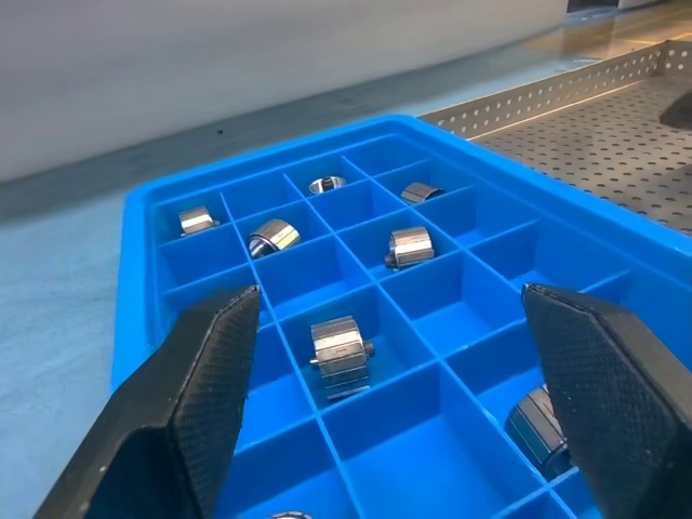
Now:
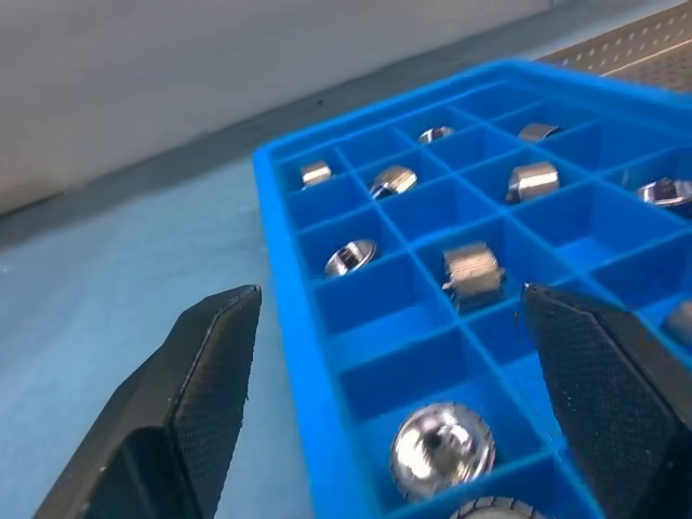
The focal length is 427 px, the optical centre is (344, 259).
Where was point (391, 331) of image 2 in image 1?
[255, 410]
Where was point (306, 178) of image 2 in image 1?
[185, 225]
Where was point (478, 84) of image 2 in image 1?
[369, 137]
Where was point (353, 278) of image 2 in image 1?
hidden
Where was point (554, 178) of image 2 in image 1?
[428, 246]
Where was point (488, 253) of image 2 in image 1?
[353, 331]
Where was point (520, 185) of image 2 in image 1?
[397, 250]
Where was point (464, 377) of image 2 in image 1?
[321, 470]
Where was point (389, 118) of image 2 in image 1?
[279, 165]
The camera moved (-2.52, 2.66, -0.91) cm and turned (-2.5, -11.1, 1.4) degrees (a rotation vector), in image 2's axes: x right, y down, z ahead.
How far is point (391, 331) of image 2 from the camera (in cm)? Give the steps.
Match in image 1: (255, 410)
Lens distortion: small
With the camera's turn undone = (255, 410) rotated by (2.5, 11.1, -1.4) degrees = (343, 388)
Shift in y = 388 - 331 = 57 px
Pixels from centre = 388 - 259 = 129 px
Depth = (focal length × move down - pixels from centre × move ahead) / shift = (427 × 2.66 - 129 × (-0.91)) / 57 = (1135.82 - (-117.39)) / 57 = 1253.21 / 57 = 22.0 cm
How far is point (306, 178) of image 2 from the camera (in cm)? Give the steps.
Match in image 1: (185, 225)
Lens distortion: small
With the camera's turn undone = (185, 225) rotated by (2.5, 11.1, -1.4) degrees = (272, 211)
Shift in x = 272 - 306 = -34 px
Pixels from centre = 272 - 344 = -72 px
Depth = (focal length × move right - pixels from centre × move ahead) / shift = (427 × (-2.52) - (-72) × (-0.91)) / (-34) = (-1076.04 - 65.52) / (-34) = -1141.56 / (-34) = 33.6 cm
